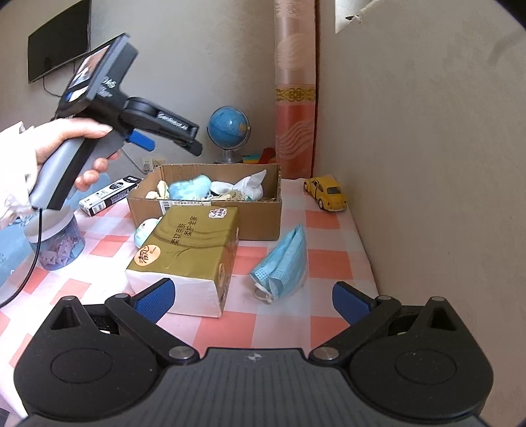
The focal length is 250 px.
- Which is closer to where the photo was taken from, the globe at (x=229, y=128) or the yellow toy car at (x=325, y=190)?
- Going with the yellow toy car.
- Do you think the cardboard box at (x=260, y=218) or the blue face mask at (x=283, y=269) is closer to the camera?
- The blue face mask.
- 3.7 inches wide hole, the yellow toy car at (x=325, y=190) pass or not
- yes
